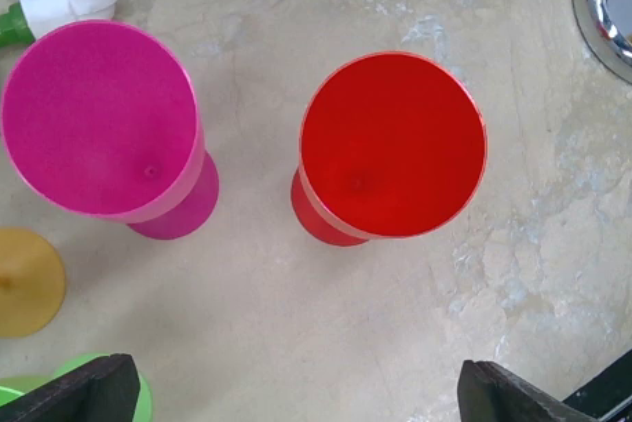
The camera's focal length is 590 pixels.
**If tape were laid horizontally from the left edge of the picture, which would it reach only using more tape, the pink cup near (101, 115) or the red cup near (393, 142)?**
the red cup

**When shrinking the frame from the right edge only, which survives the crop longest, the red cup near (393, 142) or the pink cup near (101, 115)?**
the pink cup

